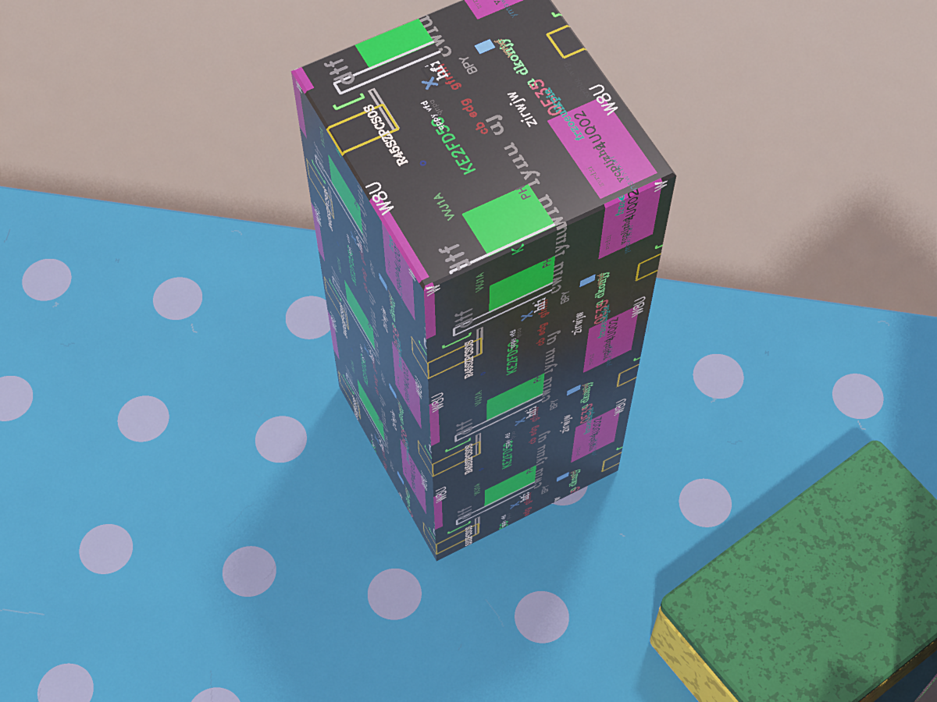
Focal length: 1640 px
Say the depth of the point at (385, 420).
(A) 99.0 inches
(B) 45.2 inches
(C) 20.6 inches
(D) 9.4 inches

C

Order the point at (878, 529) and the point at (440, 286) by distance to the camera: which is closest?
(A) the point at (440, 286)
(B) the point at (878, 529)

A

Please tell me the depth of the box at pixel (482, 257) as seen from the camera.
(A) 29.0 inches
(B) 15.6 inches

B

The point at (644, 146) is how far from the camera?
(A) 16.2 inches
(B) 28.4 inches
(C) 49.8 inches
(D) 87.3 inches

A

distance from camera to the point at (443, 168)?
(A) 26.6 inches
(B) 16.1 inches
(C) 43.9 inches

B

is the camera less than 10 inches away from the point at (672, 317)
(A) No
(B) Yes

A

